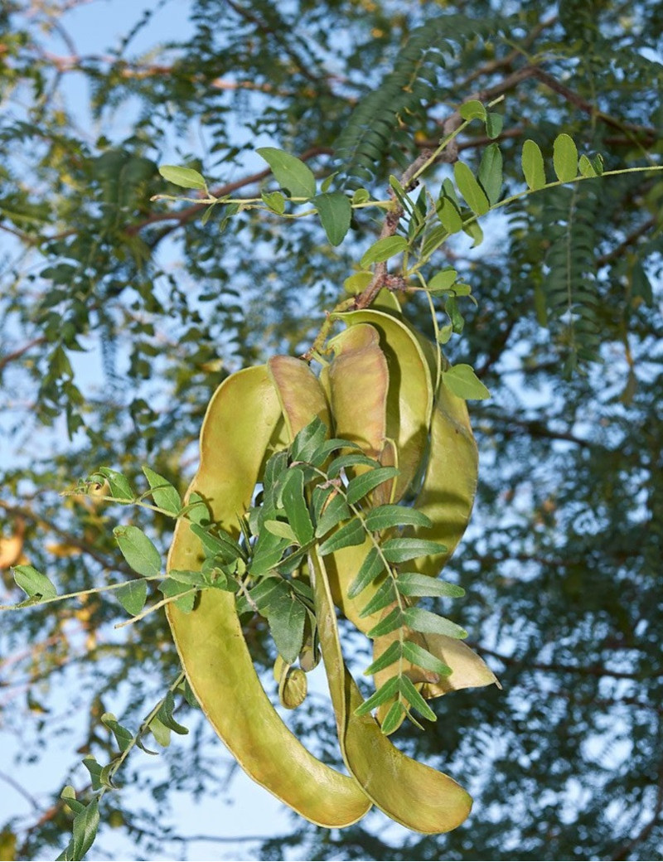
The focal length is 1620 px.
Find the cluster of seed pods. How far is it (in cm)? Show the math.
Location: (228, 482)
Edge pixels: (322, 823), (344, 315)
Apparent size = √((344 - 322)² + (823 - 315)²) = 508 px
Real size ≈ 22.1 cm
Distance from the camera = focal length × real size / apparent size = 1620 × 22.1 / 508 = 70.5 cm
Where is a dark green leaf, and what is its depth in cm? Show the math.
Location: (394, 517)
Edge pixels: (365, 518), (428, 517)
Apparent size = √((428 - 365)² + (518 - 517)²) = 63 px
Real size ≈ 2.6 cm
Distance from the camera = focal length × real size / apparent size = 1620 × 2.6 / 63 = 66.9 cm
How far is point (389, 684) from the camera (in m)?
0.664
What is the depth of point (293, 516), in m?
0.655
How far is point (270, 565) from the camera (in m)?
0.677
